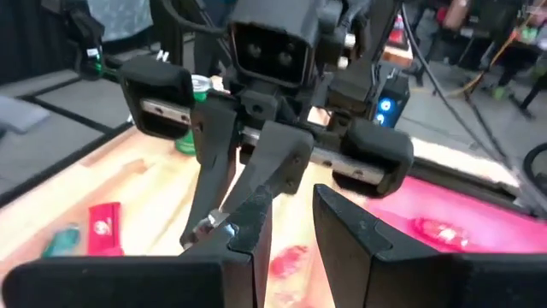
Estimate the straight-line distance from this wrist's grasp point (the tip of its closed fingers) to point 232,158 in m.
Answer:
0.07

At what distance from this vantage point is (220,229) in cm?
6.9

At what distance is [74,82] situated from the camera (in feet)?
7.69

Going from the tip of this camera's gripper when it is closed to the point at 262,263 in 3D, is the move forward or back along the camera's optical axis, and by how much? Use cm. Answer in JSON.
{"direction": "back", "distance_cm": 3.3}

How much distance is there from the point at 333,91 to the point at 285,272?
0.30 metres

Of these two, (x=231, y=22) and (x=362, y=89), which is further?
(x=362, y=89)

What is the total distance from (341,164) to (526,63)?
14.593 feet

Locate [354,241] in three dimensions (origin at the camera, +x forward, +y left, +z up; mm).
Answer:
(68, -20, -22)

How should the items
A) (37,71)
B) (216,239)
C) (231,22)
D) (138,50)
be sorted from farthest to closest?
(138,50) → (37,71) → (231,22) → (216,239)

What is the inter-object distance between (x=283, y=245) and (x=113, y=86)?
8.399ft

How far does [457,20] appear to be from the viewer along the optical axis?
3.23 m

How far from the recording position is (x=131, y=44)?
2.85 metres

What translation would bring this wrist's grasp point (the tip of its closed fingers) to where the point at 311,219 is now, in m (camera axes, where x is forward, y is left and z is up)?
(0.299, -0.047, -0.079)

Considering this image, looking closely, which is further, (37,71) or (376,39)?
(37,71)

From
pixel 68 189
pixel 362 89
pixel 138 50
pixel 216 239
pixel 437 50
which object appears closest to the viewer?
pixel 216 239

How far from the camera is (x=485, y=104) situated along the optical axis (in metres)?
3.39

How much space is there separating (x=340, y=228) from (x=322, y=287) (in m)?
0.29

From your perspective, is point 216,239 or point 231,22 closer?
point 216,239

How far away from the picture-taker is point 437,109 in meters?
3.09

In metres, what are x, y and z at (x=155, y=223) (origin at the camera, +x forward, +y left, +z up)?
(0.355, 0.148, -0.090)

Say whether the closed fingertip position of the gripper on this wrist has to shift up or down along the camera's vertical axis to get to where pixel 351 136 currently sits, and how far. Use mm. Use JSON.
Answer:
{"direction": "up", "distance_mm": 28}

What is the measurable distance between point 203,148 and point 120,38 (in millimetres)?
3131

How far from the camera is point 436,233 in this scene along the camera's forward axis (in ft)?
1.33

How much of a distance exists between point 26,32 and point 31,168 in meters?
1.17

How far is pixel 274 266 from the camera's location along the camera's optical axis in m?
0.34

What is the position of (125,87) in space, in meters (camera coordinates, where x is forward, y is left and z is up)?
(0.179, 0.095, 0.042)

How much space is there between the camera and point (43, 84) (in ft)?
7.24
